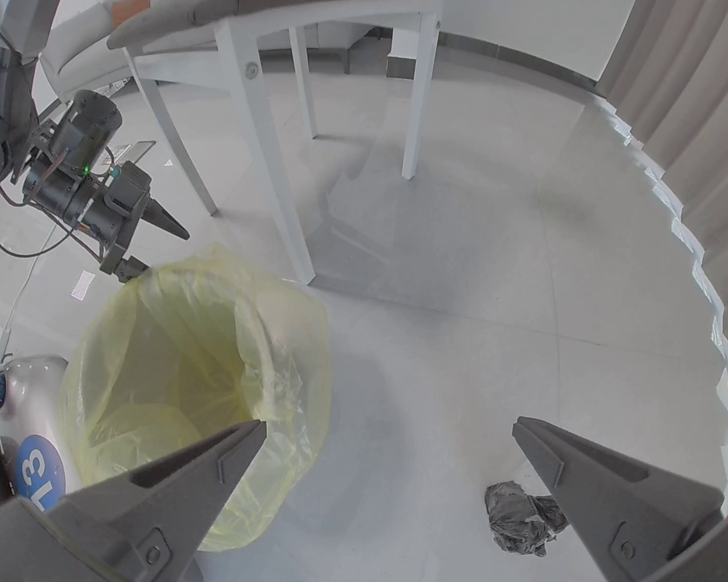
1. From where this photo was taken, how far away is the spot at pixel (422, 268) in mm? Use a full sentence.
The scene depth at the spot at pixel (422, 268) is 517 mm.
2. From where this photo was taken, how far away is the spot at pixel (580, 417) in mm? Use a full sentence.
The scene depth at the spot at pixel (580, 417) is 367 mm.
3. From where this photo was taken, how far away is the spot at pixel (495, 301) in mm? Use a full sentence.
The scene depth at the spot at pixel (495, 301) is 481 mm.
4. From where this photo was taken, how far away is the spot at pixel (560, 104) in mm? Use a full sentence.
The scene depth at the spot at pixel (560, 104) is 950 mm.
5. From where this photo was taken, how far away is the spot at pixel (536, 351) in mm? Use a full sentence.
The scene depth at the spot at pixel (536, 351) is 431 mm.
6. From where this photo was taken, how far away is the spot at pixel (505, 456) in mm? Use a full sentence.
The scene depth at the spot at pixel (505, 456) is 354 mm.
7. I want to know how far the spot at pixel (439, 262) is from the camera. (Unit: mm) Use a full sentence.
The estimated depth of the spot at pixel (439, 262) from the camera is 522 mm.
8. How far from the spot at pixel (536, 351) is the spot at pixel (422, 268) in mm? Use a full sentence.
The segment joining the spot at pixel (422, 268) and the spot at pixel (536, 351) has a length of 273 mm.
